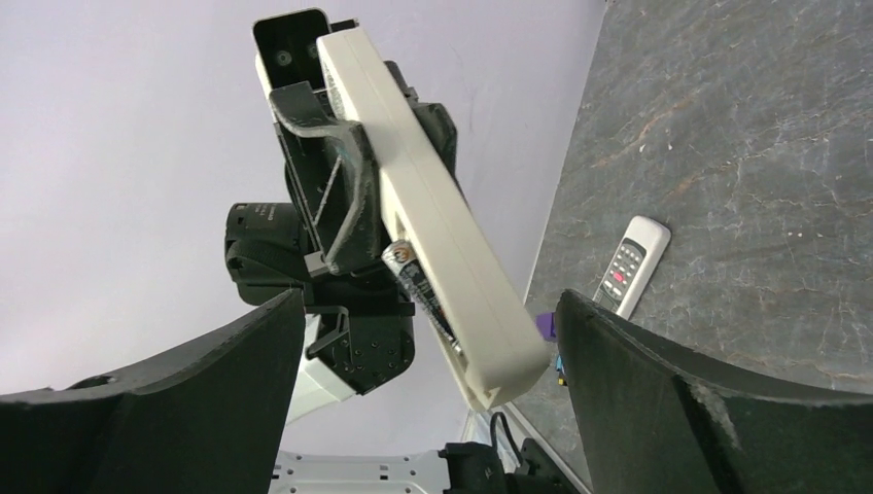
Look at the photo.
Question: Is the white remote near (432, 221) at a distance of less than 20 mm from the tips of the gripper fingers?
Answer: no

